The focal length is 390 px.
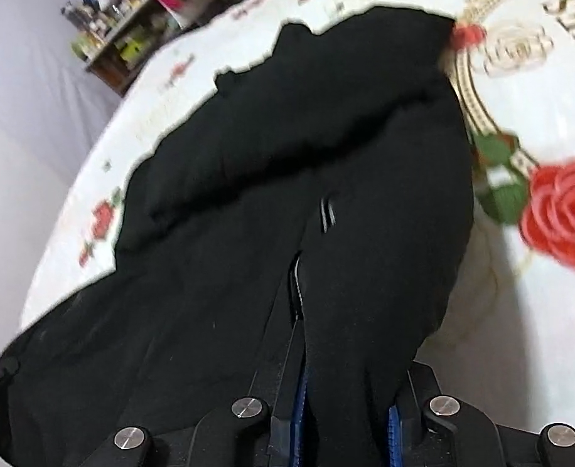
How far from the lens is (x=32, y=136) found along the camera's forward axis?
4.868 ft

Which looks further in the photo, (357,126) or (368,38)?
(368,38)

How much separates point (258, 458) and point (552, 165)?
28.0 centimetres

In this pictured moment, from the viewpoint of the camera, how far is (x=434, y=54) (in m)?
0.342

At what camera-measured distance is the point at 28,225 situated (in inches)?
54.01

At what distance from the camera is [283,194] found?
378 mm

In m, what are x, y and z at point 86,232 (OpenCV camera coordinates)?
(-0.452, -0.002, 0.785)

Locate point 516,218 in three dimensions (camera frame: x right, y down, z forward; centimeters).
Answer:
(15.9, -1.1, 23.7)

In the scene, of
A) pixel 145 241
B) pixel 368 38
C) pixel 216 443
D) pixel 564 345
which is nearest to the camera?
pixel 216 443

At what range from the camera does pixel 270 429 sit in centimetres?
7.6

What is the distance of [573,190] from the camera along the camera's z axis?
0.709 feet

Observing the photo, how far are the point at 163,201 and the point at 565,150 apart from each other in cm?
45.1

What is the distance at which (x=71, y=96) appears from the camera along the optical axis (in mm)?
1723

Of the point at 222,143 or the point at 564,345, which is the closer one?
the point at 564,345

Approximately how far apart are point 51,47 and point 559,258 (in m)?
2.325

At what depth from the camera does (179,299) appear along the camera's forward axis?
387 mm

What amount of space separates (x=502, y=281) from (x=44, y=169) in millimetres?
1829

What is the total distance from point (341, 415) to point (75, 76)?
7.400ft

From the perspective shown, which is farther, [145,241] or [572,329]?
[145,241]

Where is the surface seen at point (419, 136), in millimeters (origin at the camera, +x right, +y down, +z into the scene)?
(105, -79, 292)

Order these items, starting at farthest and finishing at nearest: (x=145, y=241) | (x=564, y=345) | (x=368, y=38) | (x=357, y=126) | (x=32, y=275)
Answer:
(x=32, y=275) → (x=145, y=241) → (x=368, y=38) → (x=357, y=126) → (x=564, y=345)

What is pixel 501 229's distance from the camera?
24.1 cm

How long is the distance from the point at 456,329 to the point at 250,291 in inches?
7.03
